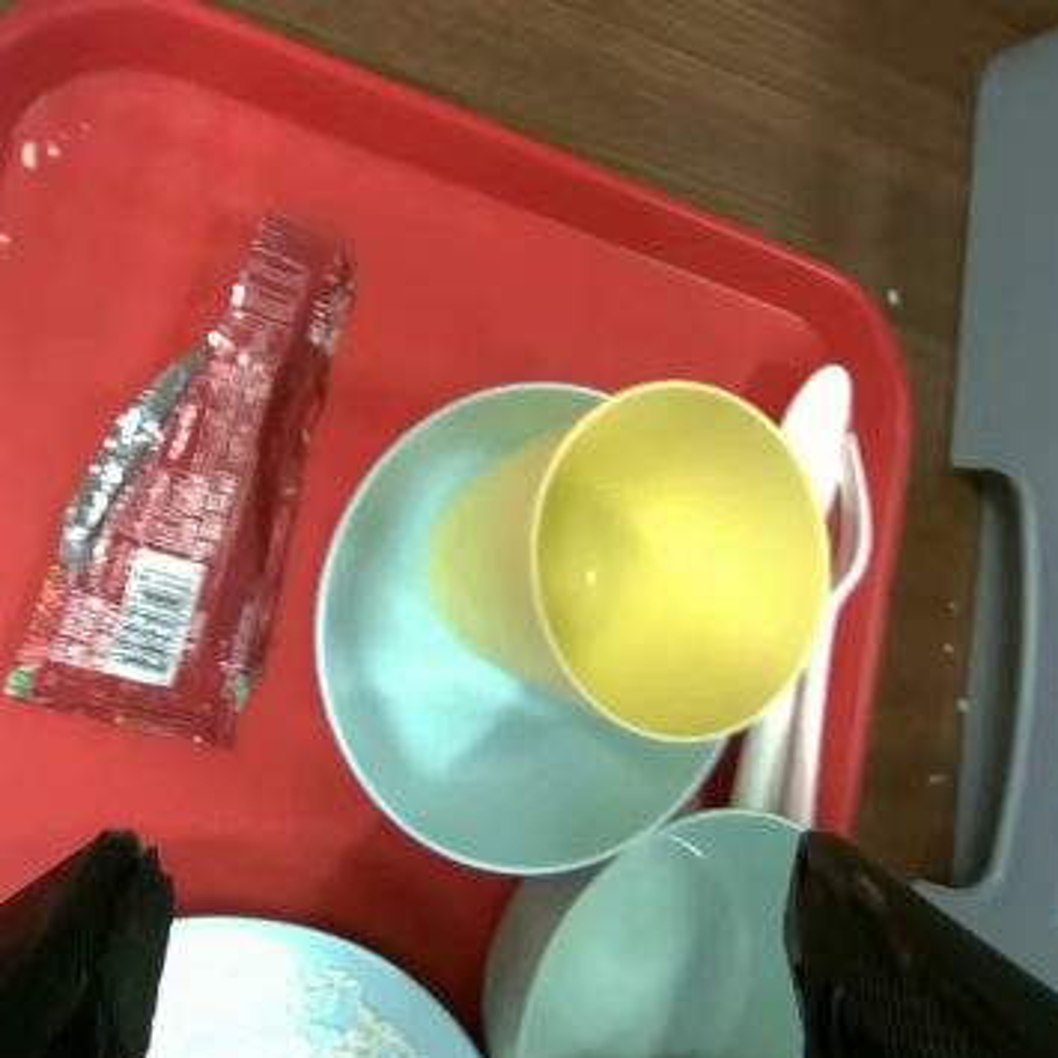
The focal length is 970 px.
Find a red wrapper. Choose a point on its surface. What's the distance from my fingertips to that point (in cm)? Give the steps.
Where the fingertips would meet: at (471, 880), depth: about 9.5 cm
Red wrapper: at (186, 490), depth: about 24.0 cm
Ahead = object depth - fingertip depth = 24.0 - 9.5 = 14.5 cm
Right of the fingertips: about -7.2 cm
Down from the fingertips: about -4.6 cm
Straight-line distance = sqrt(ahead^2 + right^2 + down^2) = sqrt(14.5^2 + (-7.2)^2 + (-4.6)^2) = 16.8 cm
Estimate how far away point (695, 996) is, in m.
0.305
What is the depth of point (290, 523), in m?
0.259
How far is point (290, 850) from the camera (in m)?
0.257
